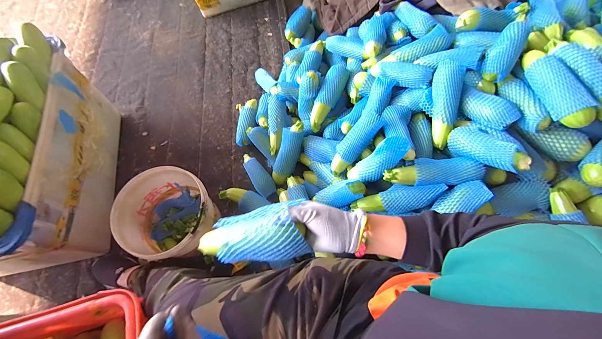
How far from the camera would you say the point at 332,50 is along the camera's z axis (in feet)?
3.400

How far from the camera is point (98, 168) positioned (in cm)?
88.2

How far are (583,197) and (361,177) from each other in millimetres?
535

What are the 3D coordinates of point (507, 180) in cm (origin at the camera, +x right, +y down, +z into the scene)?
(54.9, 2.9, 70.1)

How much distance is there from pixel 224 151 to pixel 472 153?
0.856m

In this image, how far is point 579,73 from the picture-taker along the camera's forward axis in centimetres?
62.2

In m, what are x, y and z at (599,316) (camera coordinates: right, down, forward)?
(0.172, 0.085, 0.152)

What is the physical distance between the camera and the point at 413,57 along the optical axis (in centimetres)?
84.1

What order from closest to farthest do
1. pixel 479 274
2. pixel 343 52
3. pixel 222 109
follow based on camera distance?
pixel 479 274
pixel 343 52
pixel 222 109

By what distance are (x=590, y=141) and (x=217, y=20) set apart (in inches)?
61.12

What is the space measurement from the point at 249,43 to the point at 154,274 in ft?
3.709

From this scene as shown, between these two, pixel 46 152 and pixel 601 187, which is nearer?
pixel 601 187

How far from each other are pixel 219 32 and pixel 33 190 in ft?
3.512

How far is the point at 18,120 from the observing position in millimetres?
702

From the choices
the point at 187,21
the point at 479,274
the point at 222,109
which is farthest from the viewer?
the point at 187,21

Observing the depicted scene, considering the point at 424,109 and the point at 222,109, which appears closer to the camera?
the point at 424,109

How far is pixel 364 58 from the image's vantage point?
3.173 feet

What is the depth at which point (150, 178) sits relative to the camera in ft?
2.675

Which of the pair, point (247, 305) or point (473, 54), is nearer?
point (247, 305)

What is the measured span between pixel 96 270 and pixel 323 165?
2.747ft

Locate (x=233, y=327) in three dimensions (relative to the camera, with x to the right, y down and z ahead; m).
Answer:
(-0.119, 0.278, 0.467)

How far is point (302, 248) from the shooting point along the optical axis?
436mm

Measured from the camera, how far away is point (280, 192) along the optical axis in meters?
0.957
